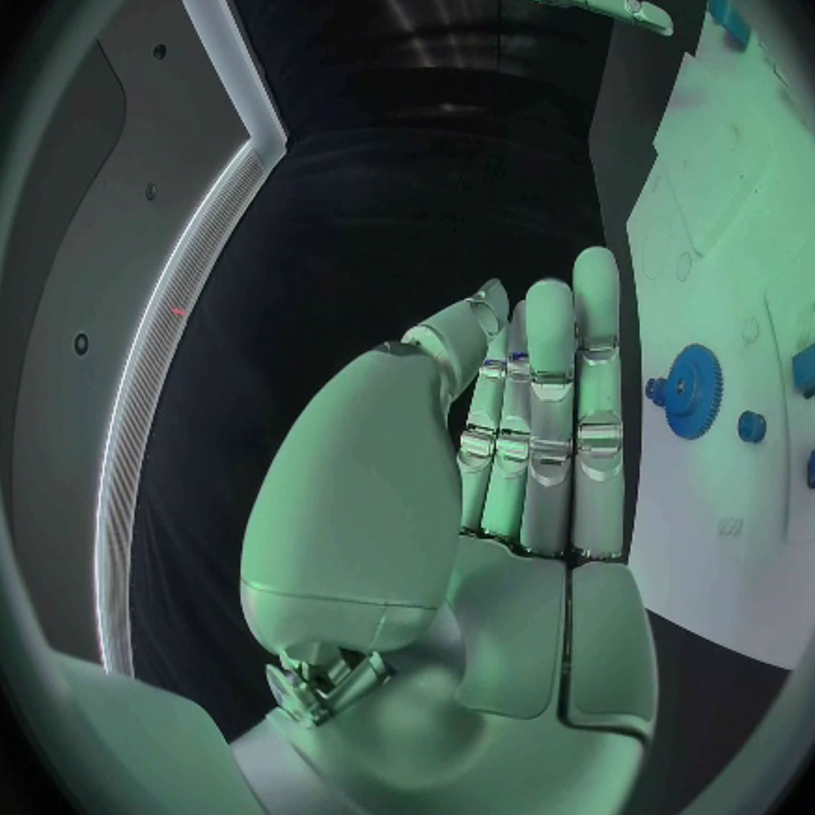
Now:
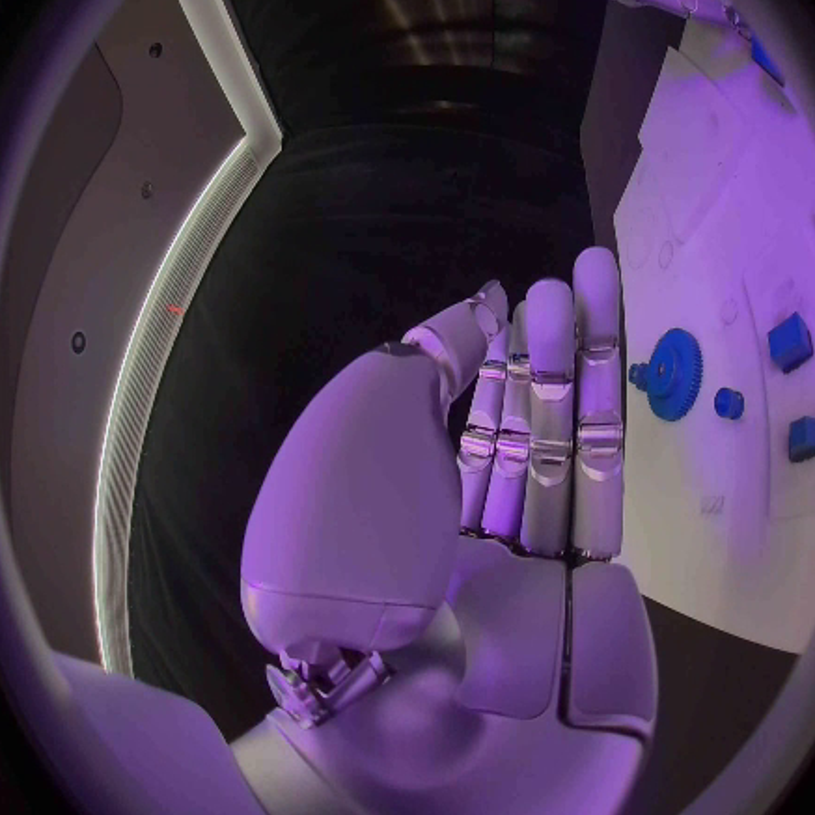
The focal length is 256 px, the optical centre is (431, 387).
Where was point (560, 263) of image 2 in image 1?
[565, 267]
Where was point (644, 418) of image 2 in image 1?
[662, 435]
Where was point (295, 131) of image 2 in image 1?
[300, 134]
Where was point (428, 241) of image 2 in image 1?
[434, 245]
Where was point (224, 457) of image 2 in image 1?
[227, 462]
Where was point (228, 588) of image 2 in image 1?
[229, 590]
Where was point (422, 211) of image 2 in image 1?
[428, 215]
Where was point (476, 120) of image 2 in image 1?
[482, 123]
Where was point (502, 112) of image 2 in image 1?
[508, 115]
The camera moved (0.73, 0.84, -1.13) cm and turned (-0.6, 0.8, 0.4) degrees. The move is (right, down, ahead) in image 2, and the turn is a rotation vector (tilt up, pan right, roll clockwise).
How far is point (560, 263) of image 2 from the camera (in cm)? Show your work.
Match in image 1: (565, 267)
Lens distortion: too large to triangulate
Depth by eye ~ 67.2 cm
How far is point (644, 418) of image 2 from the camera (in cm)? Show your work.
Match in image 1: (662, 435)
Lens distortion: too large to triangulate
Depth by eye ~ 19.1 cm
